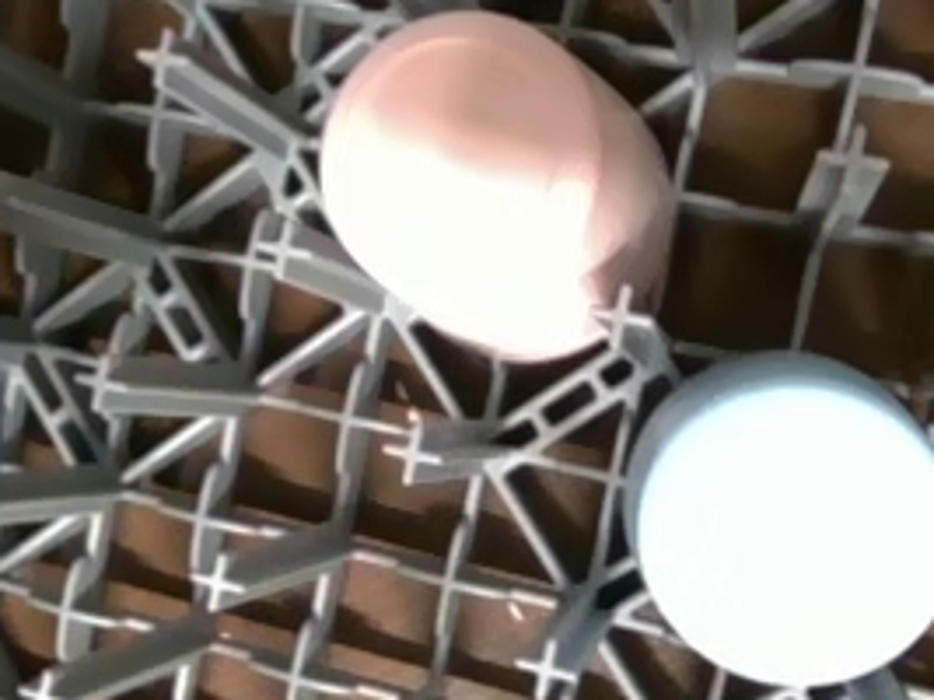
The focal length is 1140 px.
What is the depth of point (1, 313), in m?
0.364
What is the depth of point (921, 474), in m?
0.200
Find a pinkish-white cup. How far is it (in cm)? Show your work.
Location: (494, 183)
Edges: (396, 296), (606, 86)
Size in pixels = sqrt((606 - 396)^2 + (296 - 86)^2) = 297 px
Physical size: about 5.8 cm
Distance = focal length * physical size / size in pixels = 1140 * 5.8 / 297 = 22.3 cm
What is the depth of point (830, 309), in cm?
30.2
